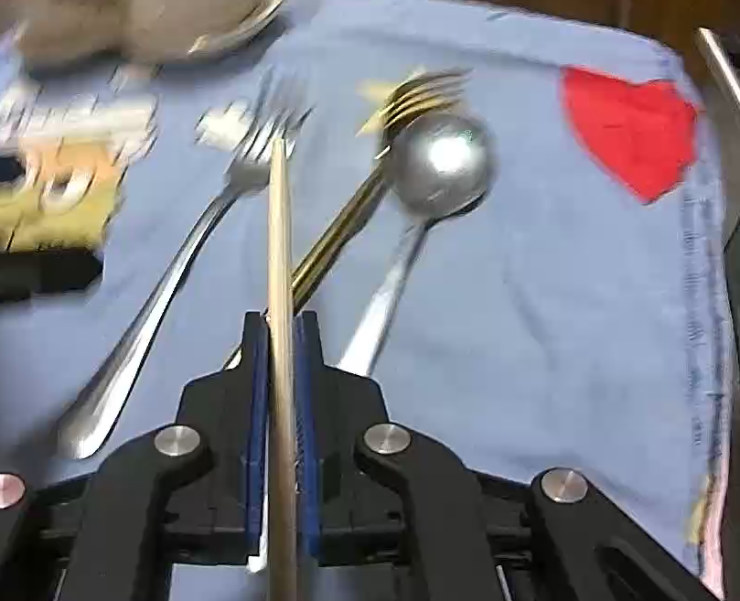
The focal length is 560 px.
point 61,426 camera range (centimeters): 15.7
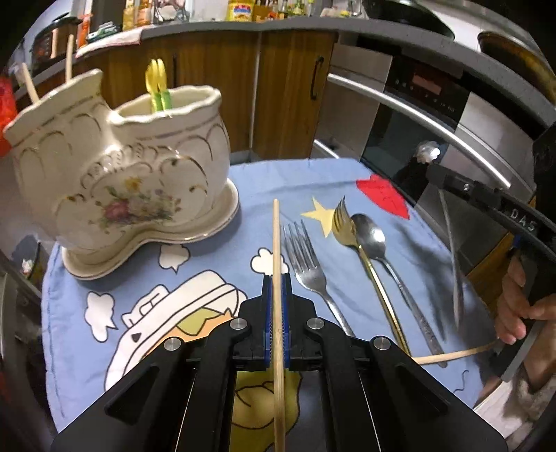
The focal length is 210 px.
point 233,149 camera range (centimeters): 107.8
